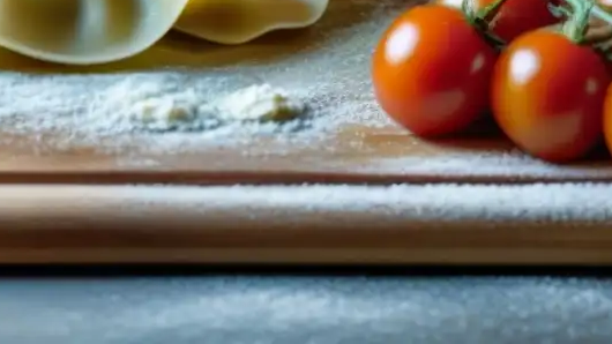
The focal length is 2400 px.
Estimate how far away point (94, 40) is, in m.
0.86
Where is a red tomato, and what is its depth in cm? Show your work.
Position in the image: (550, 95)
Opposite edges: (531, 32), (569, 161)
Size in the image = sqrt((569 - 531)^2 + (161 - 32)^2) = 134 px
True size: about 4.3 cm
Depth = focal length * true size / size in the image = 2400 * 4.3 / 134 = 77.0 cm
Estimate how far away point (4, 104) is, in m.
0.82
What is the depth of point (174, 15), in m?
0.86
